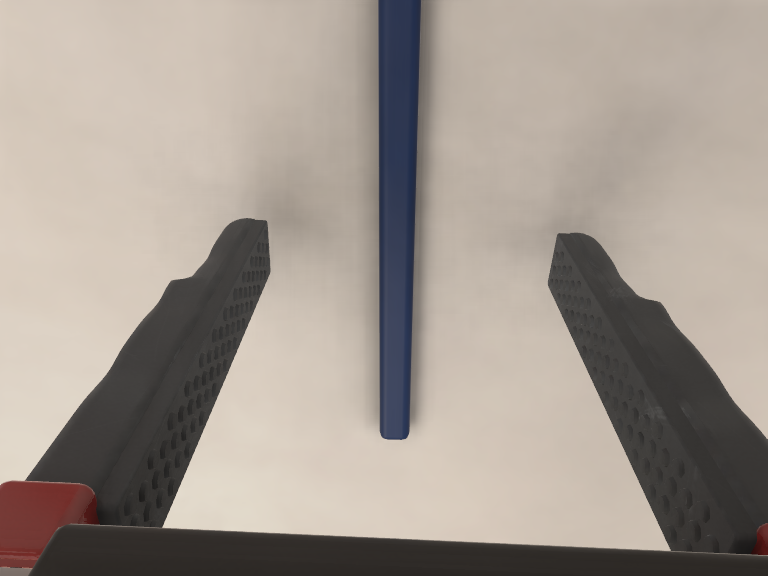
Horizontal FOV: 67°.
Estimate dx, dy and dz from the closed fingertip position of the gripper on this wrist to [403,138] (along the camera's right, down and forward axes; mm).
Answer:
(-2, -31, -8)

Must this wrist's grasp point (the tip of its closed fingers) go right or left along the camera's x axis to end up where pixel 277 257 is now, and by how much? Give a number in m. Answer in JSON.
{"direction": "left", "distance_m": 0.042}

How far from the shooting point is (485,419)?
21.5 cm

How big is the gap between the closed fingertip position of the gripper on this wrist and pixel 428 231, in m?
0.02

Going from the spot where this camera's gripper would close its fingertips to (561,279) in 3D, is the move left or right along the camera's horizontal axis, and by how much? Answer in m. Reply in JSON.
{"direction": "right", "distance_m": 0.040}

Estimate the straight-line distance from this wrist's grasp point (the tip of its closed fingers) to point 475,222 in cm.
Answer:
2.6

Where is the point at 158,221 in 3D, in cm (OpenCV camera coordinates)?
(-7.1, -2.1, 18.2)

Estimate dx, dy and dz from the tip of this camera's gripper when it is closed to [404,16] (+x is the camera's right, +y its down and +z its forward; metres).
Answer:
(-0.002, -0.058, -0.022)

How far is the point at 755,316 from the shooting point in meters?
0.19

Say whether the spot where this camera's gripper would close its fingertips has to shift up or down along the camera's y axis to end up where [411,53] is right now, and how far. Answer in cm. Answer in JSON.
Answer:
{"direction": "up", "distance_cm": 5.0}

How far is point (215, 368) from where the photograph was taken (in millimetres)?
117

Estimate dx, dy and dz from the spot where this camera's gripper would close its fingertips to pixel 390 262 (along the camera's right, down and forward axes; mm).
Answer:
(-6, 2, 10)

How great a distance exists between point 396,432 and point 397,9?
13.7cm

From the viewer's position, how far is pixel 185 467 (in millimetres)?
103

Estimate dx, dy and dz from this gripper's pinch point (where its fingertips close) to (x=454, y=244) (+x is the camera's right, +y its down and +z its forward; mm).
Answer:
(15, -3, 15)

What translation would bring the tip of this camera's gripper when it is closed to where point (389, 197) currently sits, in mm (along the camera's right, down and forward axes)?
(-6, -16, 0)

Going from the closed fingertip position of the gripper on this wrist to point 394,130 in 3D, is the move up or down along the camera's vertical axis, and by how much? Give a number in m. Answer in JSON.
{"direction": "up", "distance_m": 0.033}

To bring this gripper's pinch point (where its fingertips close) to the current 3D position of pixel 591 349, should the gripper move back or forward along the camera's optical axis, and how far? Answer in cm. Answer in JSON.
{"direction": "back", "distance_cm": 3.6}
